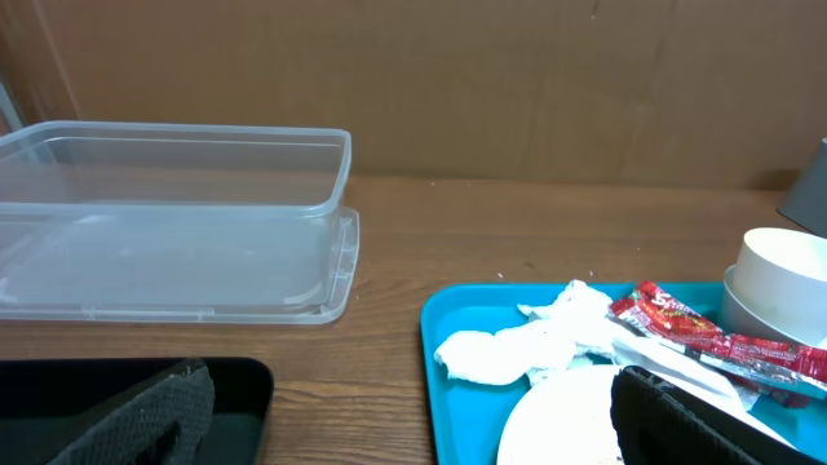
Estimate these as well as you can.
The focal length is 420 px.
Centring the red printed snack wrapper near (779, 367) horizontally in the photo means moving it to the left.
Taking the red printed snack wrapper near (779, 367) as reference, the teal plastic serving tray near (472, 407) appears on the left side in the photo.
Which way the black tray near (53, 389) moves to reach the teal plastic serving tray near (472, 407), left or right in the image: right.
